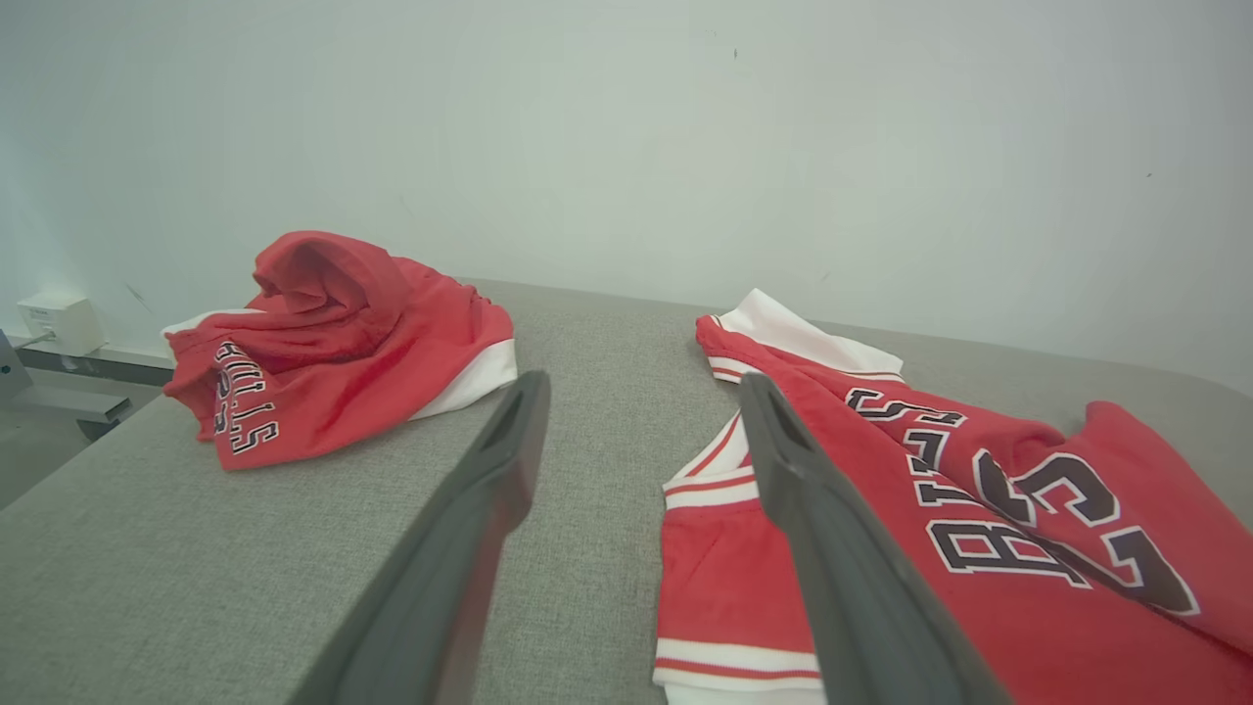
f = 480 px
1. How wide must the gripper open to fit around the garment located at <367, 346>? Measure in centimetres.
The garment located at <367, 346>: about 11.0 centimetres.
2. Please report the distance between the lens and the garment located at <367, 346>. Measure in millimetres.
Somewhere near 283 millimetres.
